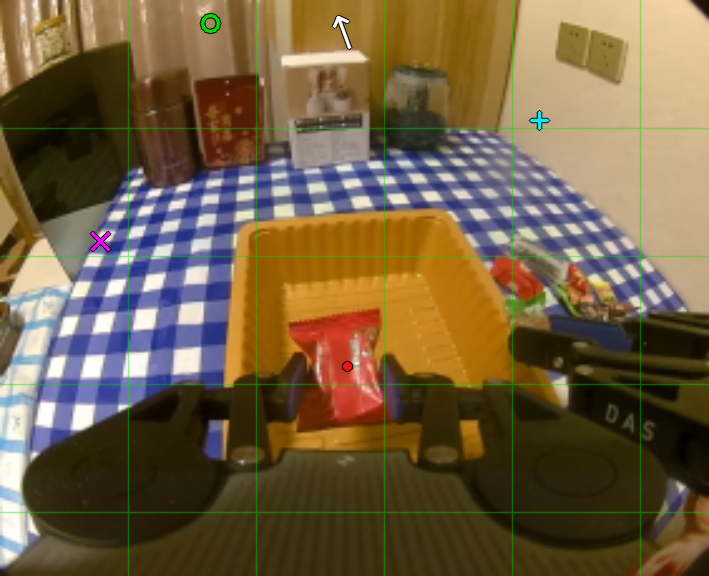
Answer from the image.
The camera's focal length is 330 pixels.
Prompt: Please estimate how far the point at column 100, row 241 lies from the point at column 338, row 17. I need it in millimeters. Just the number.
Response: 528

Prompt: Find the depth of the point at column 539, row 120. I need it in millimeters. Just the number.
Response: 565

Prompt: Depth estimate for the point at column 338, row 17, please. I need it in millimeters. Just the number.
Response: 445

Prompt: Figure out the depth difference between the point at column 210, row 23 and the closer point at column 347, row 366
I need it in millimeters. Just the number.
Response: 266

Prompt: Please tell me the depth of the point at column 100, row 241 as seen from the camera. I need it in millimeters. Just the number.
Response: 374

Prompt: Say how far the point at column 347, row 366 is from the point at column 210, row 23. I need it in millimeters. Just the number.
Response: 609

